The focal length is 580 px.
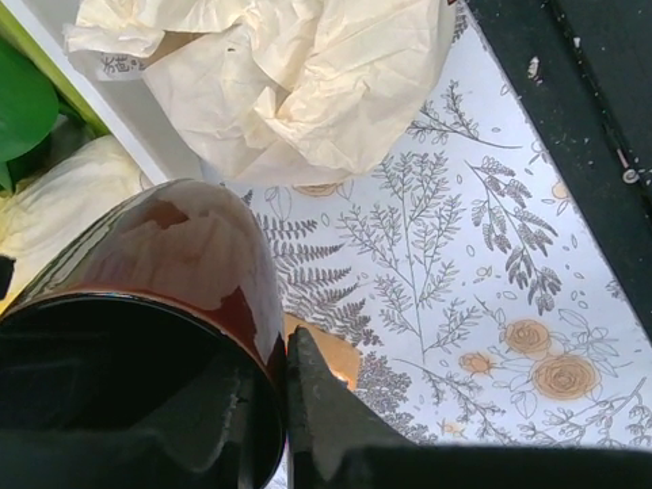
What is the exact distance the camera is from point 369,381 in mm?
429

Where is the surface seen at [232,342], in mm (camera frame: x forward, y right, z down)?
(109, -18, 19)

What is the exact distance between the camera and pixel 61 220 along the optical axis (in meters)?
0.29

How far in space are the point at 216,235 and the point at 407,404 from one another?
1.090ft

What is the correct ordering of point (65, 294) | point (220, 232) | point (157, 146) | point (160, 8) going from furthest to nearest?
point (157, 146)
point (160, 8)
point (220, 232)
point (65, 294)

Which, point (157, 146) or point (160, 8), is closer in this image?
point (160, 8)

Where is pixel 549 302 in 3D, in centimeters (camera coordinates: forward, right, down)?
(36.6, 13.6, 3.6)

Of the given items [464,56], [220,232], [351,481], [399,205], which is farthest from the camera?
[399,205]

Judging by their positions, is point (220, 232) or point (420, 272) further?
point (420, 272)

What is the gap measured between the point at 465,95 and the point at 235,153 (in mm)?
145

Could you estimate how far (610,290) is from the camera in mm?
354

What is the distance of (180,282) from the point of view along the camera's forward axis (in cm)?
11.1

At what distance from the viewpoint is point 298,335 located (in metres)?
0.13

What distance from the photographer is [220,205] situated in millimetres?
149

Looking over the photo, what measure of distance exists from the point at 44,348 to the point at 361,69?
13.2cm

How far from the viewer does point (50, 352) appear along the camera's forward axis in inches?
4.33

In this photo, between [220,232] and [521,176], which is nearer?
[220,232]

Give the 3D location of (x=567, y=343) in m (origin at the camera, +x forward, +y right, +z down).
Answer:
(0.379, 0.152, 0.063)

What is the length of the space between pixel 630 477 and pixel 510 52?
300 mm

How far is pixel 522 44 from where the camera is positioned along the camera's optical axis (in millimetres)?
300

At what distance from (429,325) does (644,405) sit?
0.15 m

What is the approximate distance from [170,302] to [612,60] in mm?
267

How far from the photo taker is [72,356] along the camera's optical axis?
0.379 ft
